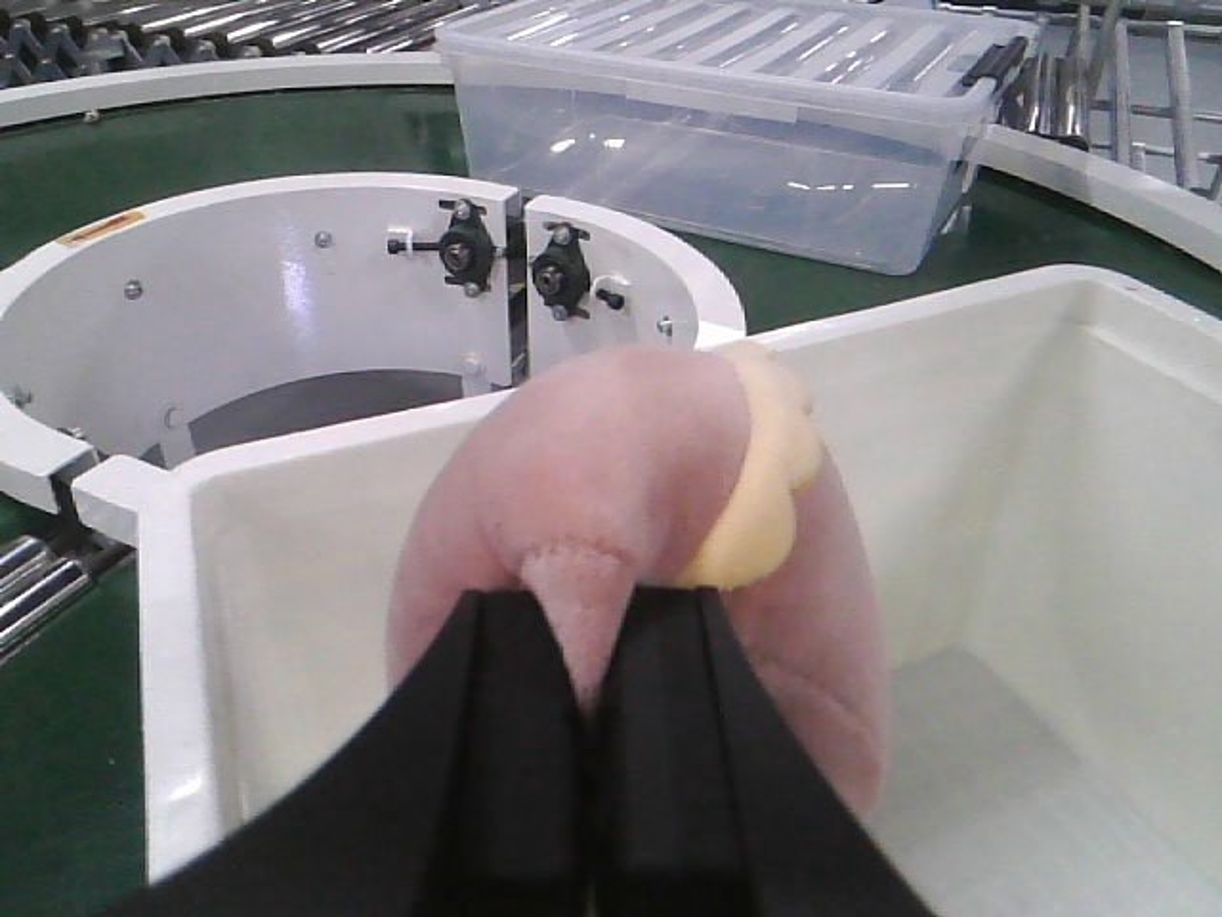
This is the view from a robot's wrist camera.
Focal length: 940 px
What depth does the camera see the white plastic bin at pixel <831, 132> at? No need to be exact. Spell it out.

Eight hundred fifty-eight millimetres

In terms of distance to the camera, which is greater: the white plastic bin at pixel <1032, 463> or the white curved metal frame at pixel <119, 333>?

The white curved metal frame

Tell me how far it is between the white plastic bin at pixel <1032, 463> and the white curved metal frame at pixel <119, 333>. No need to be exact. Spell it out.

Eight hundred fourteen millimetres

